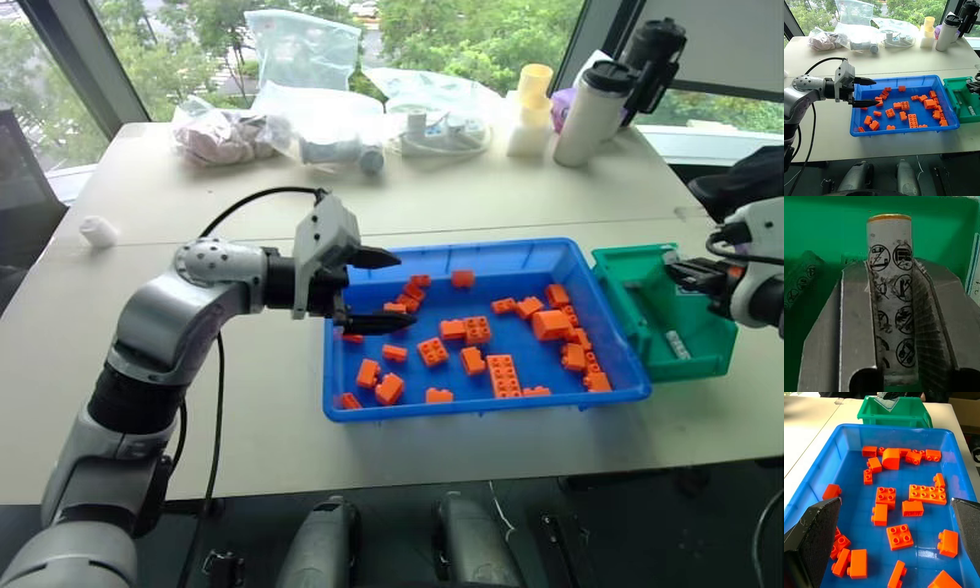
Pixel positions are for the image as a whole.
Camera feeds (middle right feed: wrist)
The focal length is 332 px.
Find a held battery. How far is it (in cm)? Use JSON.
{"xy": [890, 295], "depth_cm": 8.9}
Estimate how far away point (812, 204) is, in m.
0.143
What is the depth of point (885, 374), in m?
0.083
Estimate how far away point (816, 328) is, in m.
0.069
